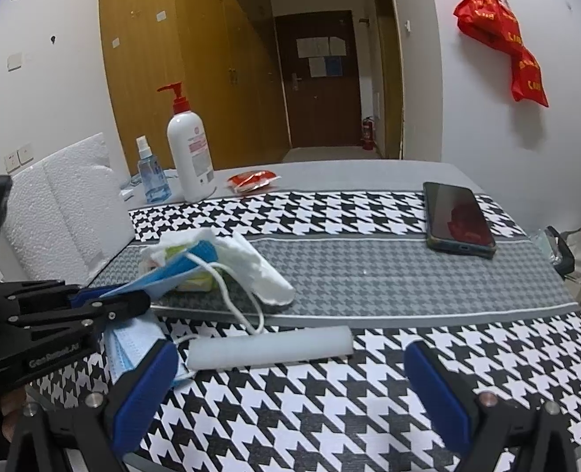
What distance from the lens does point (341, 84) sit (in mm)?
3279

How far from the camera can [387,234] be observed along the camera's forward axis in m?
0.273

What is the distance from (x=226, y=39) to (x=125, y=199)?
1.838 m

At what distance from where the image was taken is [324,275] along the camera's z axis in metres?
0.229

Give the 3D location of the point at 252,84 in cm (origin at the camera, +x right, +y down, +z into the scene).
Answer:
(-35.3, -144.6, 226.1)

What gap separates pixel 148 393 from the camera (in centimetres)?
7.3

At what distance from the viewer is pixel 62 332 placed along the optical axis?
96 mm

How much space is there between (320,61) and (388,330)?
12.738 ft

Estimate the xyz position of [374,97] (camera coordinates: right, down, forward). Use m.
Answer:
(1.065, -1.814, 3.048)

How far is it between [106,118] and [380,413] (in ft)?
6.242

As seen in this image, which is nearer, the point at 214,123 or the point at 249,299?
the point at 249,299

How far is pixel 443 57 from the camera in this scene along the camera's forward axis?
87.2 centimetres

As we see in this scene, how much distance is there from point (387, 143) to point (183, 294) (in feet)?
9.255

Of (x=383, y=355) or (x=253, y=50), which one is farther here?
(x=253, y=50)

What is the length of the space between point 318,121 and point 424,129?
2524 mm

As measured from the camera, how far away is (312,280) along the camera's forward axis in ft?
0.737

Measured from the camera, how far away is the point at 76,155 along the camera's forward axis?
9.27 inches

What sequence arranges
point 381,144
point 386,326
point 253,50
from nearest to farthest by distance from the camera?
point 386,326, point 253,50, point 381,144

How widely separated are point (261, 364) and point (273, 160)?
297.9 cm

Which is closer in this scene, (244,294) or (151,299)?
(151,299)

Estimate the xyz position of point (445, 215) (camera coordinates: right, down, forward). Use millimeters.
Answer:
(174, -26, 270)

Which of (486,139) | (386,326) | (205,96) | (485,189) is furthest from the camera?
(205,96)

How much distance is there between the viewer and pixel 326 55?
121.08 inches
